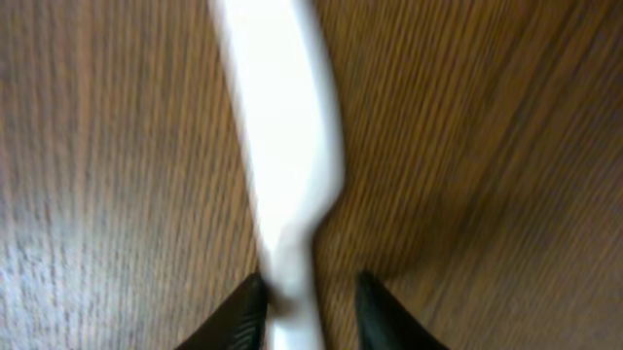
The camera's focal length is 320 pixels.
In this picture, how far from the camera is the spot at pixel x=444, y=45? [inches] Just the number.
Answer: 3.2
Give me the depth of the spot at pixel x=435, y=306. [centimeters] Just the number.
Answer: 10.6
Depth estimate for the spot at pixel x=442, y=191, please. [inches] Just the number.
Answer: 3.7
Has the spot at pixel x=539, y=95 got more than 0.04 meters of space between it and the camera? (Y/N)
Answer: Y
